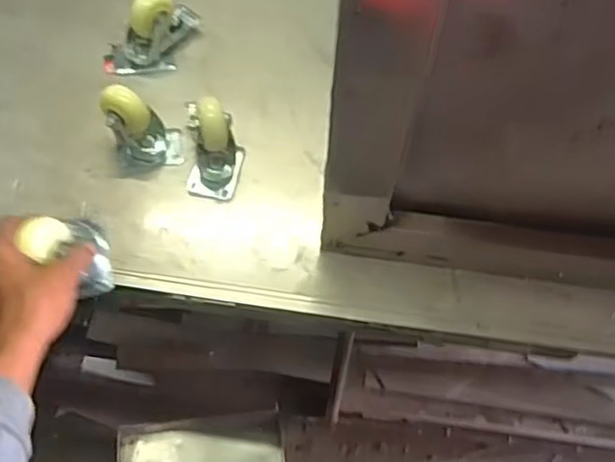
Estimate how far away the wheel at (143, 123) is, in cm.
90.0
